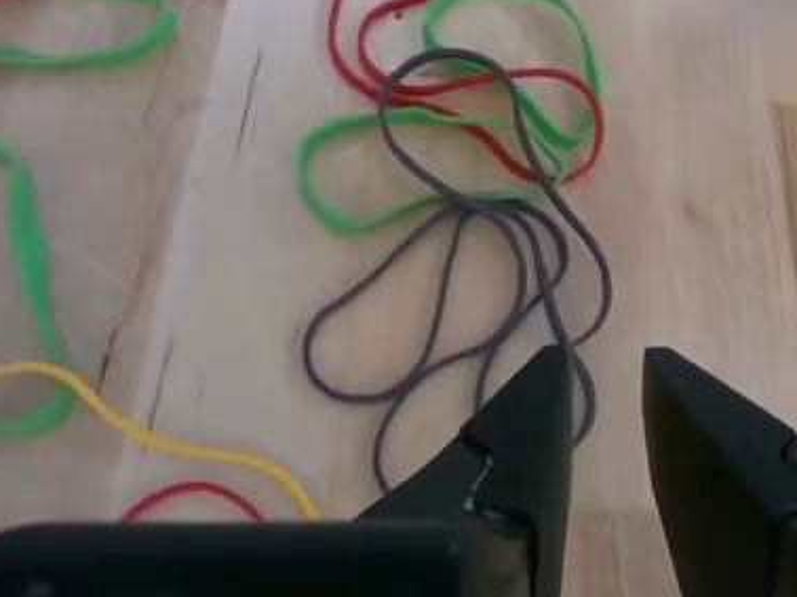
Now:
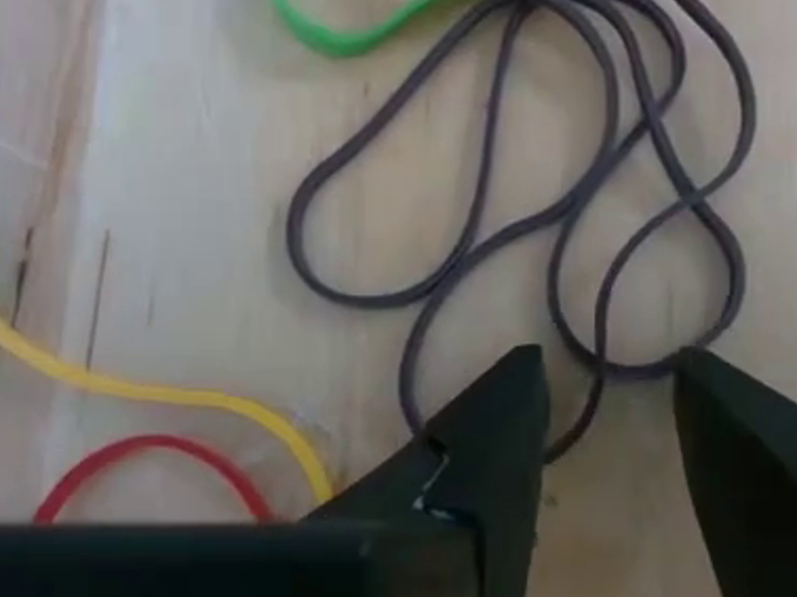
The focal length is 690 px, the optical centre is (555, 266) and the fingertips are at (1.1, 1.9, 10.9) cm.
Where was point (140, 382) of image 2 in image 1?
[187, 443]
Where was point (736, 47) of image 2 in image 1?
[601, 251]
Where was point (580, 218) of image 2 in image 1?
[497, 353]
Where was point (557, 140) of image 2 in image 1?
[485, 302]
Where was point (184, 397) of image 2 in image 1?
[220, 455]
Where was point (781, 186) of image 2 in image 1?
[621, 347]
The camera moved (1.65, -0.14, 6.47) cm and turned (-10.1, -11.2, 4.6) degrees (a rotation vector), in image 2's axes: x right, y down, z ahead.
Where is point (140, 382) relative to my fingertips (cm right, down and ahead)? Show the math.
In image 1: (187, 443)
Lens distortion: small
Without the rotation = (187, 443) rotated by (10.1, 11.2, -4.6) degrees = (363, 330)
Parallax in x = 363 - 140 = 223 px
Pixels from centre = 363 - 555 = -192 px
Depth = (focal length · move right - pixels from centre · move ahead) / parallax = (690 · 1.65 - (-192) · 6.47) / 223 = (1138.5 - (-1242.24)) / 223 = 2380.74 / 223 = 10.7 cm
Right of the camera = (x - centre x) · depth / focal length = (140 - 555) · 10.7 / 690 = -6.4 cm
Down from the camera = (y - centre y) · depth / focal length = (382 - 266) · 10.7 / 690 = 1.8 cm
Offset = (right, down, depth) - fingertips = (-6.4, 1.8, 10.7) - (1.1, 1.9, 10.9) = (-7.5, -0.1, -0.2) cm
Between the fingers? no
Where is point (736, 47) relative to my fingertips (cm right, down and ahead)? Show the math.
In image 1: (601, 251)
Lens distortion: small
Without the rotation = (601, 251) rotated by (10.1, 11.2, -4.6) degrees = (736, 115)
Parallax in y = 115 - 47 = 68 px
Pixels from centre = 115 - 266 = -151 px
Depth = (focal length · move down - pixels from centre · move ahead) / parallax = (690 · (-0.14) - (-151) · 6.47) / 68 = (-96.6 - (-976.97)) / 68 = 880.37 / 68 = 12.9 cm
Right of the camera = (x - centre x) · depth / focal length = (736 - 555) · 12.9 / 690 = 3.4 cm
Down from the camera = (y - centre y) · depth / focal length = (47 - 266) · 12.9 / 690 = -4.1 cm
Offset = (right, down, depth) - fingertips = (3.4, -4.1, 12.9) - (1.1, 1.9, 10.9) = (2.3, -6.0, 2.0) cm
Between the fingers? no
